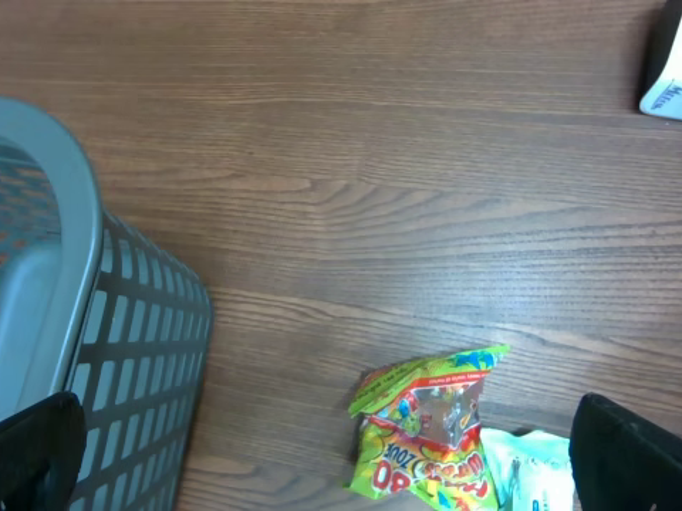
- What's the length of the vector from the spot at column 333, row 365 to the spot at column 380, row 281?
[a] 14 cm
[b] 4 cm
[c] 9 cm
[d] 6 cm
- c
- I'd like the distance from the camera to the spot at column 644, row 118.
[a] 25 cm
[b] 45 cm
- b
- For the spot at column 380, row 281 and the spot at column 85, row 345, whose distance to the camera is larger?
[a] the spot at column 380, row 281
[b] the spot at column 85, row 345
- a
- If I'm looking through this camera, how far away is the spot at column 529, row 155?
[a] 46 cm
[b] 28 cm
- a
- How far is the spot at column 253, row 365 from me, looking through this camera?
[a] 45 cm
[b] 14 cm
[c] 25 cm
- a
